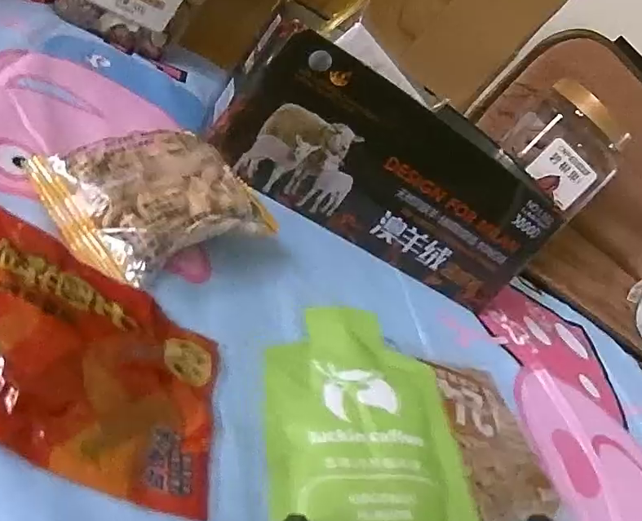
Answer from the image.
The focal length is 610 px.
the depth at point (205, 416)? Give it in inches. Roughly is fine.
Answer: ~7 inches
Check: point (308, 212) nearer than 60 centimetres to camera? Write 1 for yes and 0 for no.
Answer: 1
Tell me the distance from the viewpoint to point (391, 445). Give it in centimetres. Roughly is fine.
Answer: ~19 centimetres
